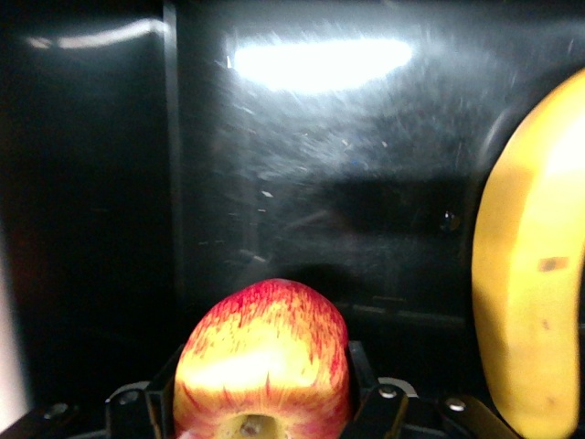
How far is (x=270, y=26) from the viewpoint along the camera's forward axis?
0.170 metres

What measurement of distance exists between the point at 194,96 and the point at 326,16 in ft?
0.253

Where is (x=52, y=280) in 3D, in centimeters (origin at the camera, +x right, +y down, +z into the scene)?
(-9.1, 2.1, 13.1)

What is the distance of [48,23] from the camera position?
0.388 feet

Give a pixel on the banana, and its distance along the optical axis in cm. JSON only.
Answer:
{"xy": [530, 284], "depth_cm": 14.4}

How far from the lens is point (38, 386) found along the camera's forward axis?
13.1 centimetres

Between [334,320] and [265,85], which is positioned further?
[265,85]

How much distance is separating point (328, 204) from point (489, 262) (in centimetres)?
8.1

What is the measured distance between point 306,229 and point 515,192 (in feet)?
0.326

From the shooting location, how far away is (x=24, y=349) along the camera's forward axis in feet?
0.409

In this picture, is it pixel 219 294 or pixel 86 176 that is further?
pixel 219 294

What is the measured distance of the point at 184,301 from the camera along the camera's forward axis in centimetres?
21.9

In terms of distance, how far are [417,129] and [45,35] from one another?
15.3 cm

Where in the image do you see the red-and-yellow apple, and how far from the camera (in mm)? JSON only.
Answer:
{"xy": [263, 361], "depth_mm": 118}

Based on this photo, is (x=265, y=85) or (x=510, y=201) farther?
(x=265, y=85)

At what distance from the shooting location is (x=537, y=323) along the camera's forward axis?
0.148 m

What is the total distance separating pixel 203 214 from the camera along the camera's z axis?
0.203 metres

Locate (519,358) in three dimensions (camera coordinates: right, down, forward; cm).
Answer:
(9.9, 6.0, 15.5)

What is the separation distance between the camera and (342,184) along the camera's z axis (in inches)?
7.25

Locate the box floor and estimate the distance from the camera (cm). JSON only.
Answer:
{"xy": [319, 183], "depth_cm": 18.6}
